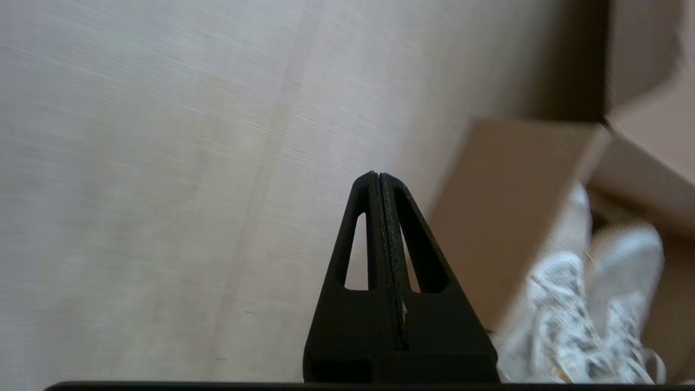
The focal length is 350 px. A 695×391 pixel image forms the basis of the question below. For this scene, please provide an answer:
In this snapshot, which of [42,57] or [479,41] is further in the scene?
[479,41]

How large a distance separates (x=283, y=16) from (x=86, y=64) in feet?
0.454

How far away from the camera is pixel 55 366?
28.0 centimetres

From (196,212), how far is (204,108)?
0.264 ft

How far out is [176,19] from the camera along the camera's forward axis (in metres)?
0.246

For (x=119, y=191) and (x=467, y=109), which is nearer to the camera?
(x=119, y=191)

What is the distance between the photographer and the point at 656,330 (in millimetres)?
369

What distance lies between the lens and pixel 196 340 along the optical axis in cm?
30.7

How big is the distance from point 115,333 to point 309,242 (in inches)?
6.80

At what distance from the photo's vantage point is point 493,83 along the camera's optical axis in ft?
1.031

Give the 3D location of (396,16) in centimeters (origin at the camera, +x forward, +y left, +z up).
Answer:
(28.4, -4.3, 14.8)

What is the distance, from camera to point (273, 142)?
28.1 cm

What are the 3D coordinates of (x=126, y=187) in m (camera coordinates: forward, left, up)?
(0.262, 0.160, 0.009)

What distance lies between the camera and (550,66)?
323 mm

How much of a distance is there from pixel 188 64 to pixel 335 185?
0.472ft

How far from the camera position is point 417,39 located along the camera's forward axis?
0.290m

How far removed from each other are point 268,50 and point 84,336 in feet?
0.875

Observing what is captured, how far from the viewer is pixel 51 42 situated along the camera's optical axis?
0.230 meters

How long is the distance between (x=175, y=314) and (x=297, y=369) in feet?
0.414

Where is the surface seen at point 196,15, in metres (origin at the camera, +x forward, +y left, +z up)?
(0.249, 0.103, 0.130)

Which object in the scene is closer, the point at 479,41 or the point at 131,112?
the point at 131,112
